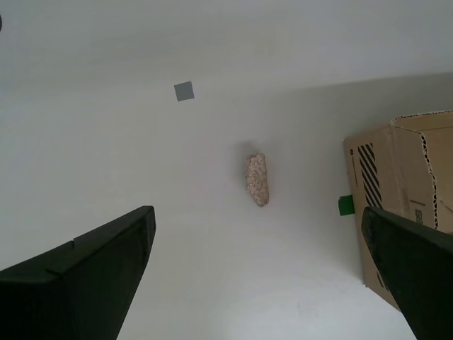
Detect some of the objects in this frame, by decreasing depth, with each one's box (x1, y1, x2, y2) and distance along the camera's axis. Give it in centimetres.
- gray square: [174, 81, 195, 101], 36.8 cm
- green block: [338, 195, 355, 216], 36.5 cm
- brown cardboard box: [344, 111, 453, 308], 24.6 cm

